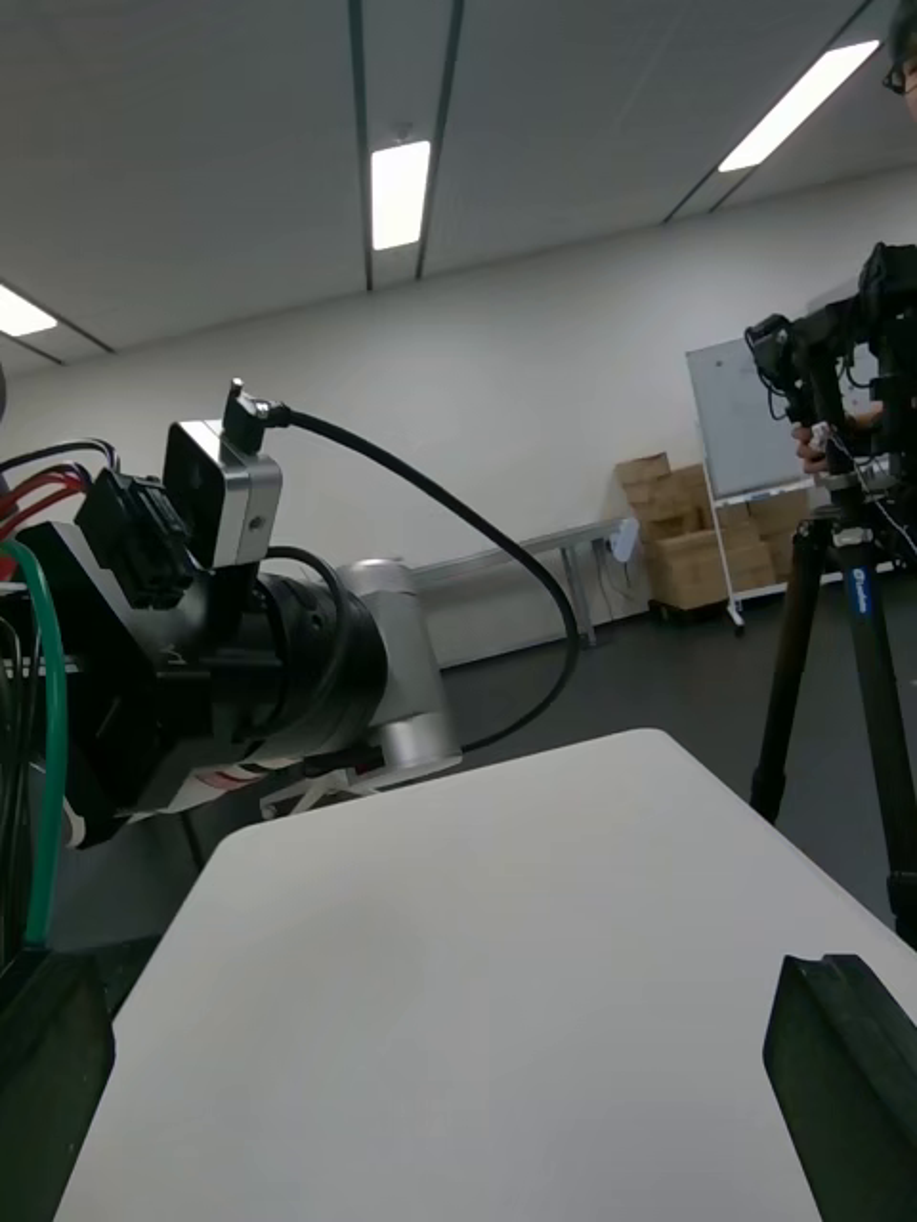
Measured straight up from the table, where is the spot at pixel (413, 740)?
~31 centimetres

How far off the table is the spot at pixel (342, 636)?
~37 centimetres

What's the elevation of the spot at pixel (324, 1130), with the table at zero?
~0 centimetres

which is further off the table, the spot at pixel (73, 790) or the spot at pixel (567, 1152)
the spot at pixel (73, 790)

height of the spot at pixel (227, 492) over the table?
~44 centimetres

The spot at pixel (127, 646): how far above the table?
~40 centimetres

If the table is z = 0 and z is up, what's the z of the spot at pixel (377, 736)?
~31 centimetres

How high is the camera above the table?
~41 centimetres

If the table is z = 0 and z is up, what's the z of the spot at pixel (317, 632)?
~38 centimetres

